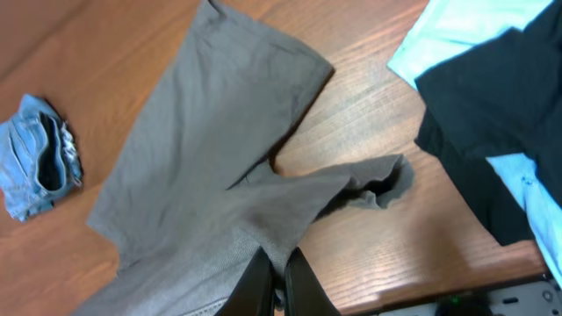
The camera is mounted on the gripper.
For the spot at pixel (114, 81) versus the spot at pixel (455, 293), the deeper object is the spot at pixel (114, 81).
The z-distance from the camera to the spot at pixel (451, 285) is 37.2cm.
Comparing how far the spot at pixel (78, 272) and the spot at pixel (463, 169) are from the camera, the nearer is the spot at pixel (463, 169).
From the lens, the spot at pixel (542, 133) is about 31.6cm away.
